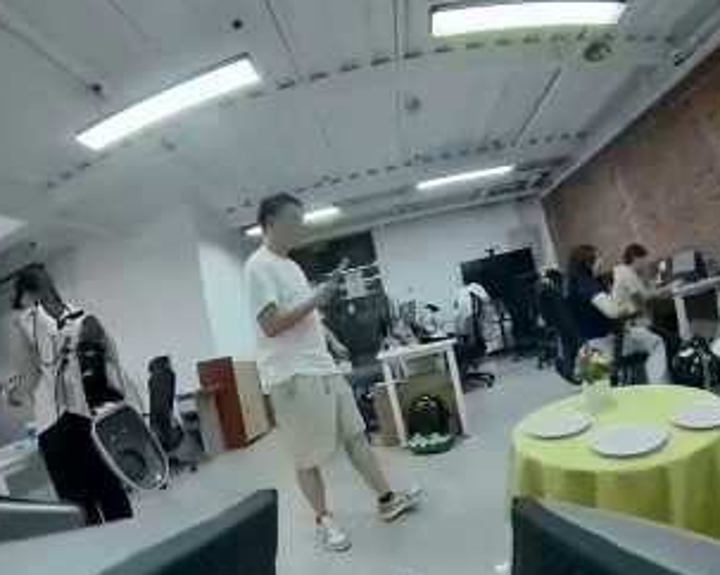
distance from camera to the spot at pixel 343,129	333 cm
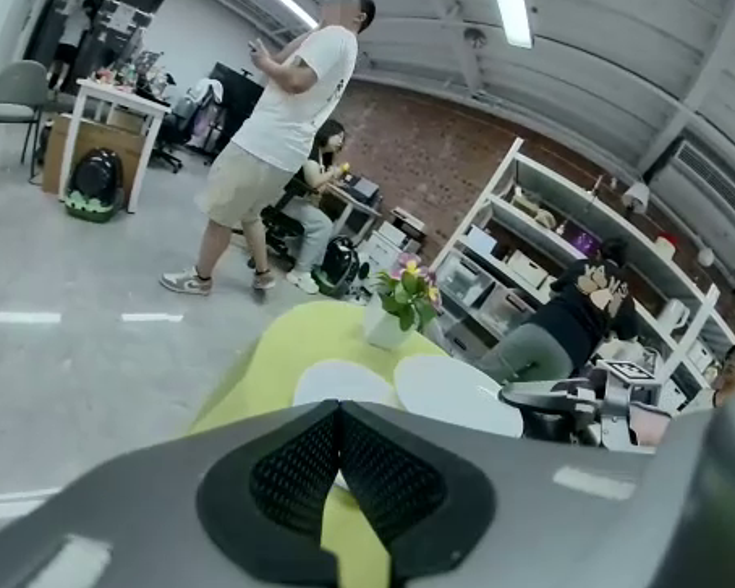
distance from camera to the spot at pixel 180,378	70 cm
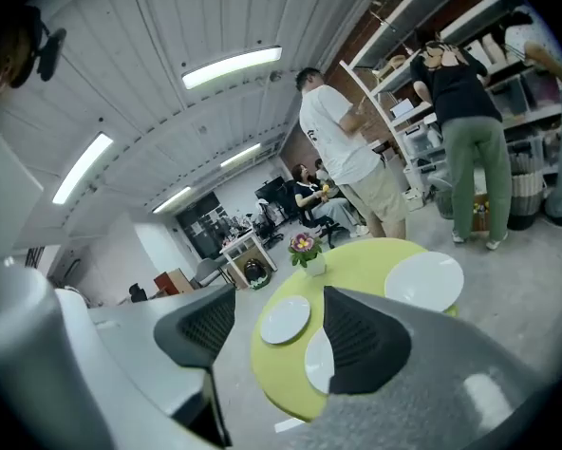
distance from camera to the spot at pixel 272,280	199 cm
